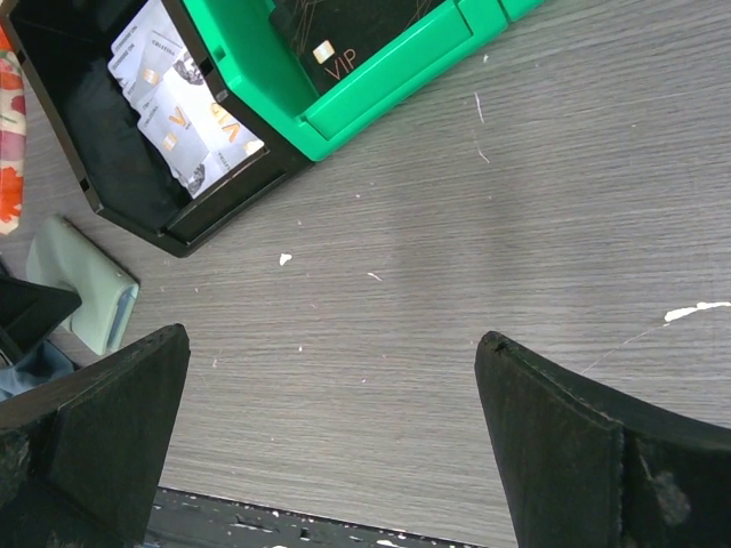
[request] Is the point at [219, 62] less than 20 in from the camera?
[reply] yes
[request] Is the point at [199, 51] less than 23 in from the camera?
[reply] yes
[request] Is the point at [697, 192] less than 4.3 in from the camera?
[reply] no
